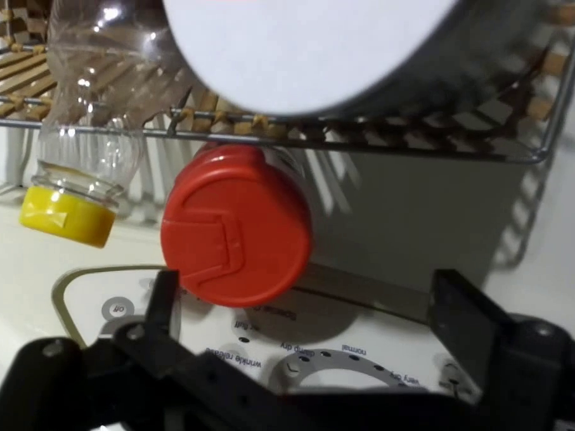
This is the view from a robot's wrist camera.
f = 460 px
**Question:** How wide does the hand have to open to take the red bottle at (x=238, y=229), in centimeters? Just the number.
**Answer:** 6.2

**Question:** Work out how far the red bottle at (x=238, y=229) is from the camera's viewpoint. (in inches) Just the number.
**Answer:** 7.5

